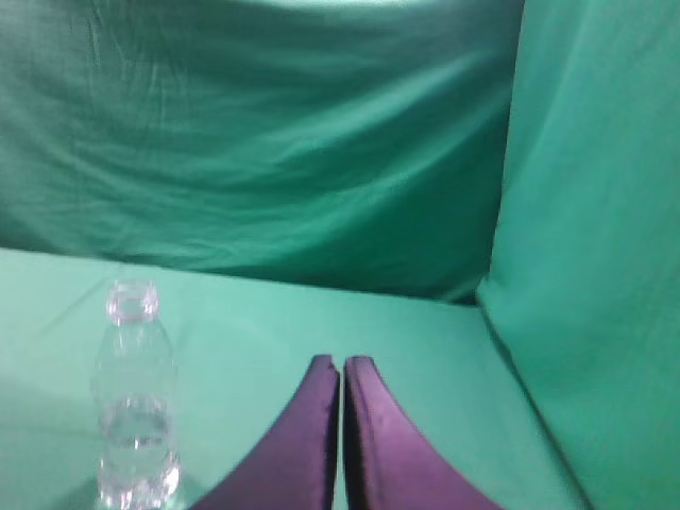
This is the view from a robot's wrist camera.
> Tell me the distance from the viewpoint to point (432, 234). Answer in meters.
0.650 m.
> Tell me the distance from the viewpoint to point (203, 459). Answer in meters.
0.395 m.
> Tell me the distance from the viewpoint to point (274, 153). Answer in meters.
0.635 m.
